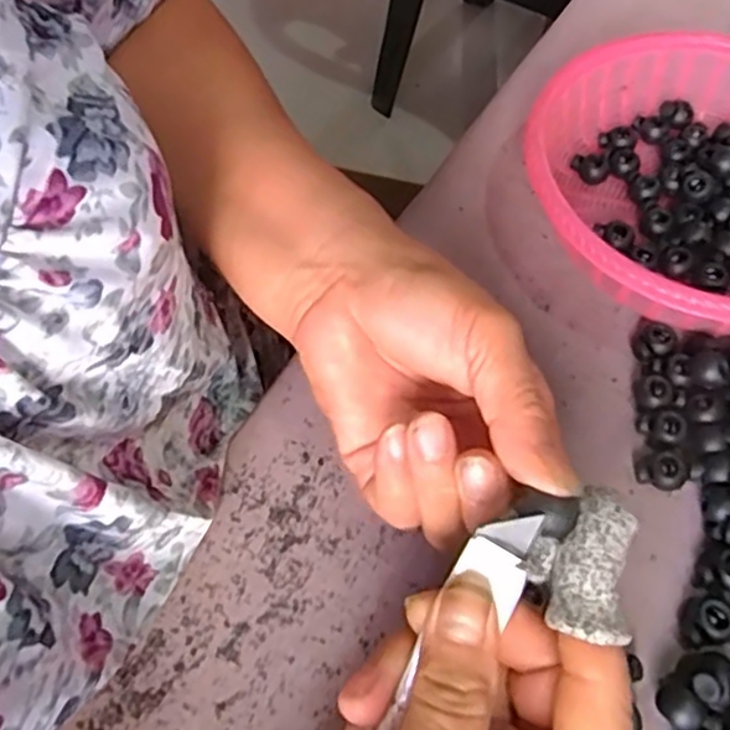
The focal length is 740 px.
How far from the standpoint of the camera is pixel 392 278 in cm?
24.8

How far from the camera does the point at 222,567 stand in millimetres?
298

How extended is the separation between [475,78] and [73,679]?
138.7 cm

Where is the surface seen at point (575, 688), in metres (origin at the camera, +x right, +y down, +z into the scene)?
(0.055, 0.082, 0.207)

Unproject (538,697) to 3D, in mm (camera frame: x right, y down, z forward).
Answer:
(50, 92, 226)

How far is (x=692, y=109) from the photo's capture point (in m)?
0.378

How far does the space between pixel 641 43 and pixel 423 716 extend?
1.056 ft

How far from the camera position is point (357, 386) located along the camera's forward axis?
10.30 inches

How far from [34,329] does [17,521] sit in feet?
0.186

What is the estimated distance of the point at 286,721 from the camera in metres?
0.274

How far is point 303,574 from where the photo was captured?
0.296 metres

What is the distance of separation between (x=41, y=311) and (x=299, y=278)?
93mm

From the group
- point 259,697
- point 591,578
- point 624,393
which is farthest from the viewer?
point 624,393

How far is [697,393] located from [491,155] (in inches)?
6.40

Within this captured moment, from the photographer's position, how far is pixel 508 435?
0.745 feet

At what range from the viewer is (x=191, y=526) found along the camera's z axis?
28.6 centimetres

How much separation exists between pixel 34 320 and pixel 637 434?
0.761 feet

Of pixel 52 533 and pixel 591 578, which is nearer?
pixel 591 578

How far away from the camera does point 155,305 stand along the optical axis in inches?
9.47

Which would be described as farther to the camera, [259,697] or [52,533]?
[259,697]

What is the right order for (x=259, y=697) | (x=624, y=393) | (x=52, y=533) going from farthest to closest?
1. (x=624, y=393)
2. (x=259, y=697)
3. (x=52, y=533)

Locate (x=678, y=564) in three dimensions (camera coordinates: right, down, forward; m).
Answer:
(0.119, 0.073, 0.290)

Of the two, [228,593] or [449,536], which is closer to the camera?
[449,536]
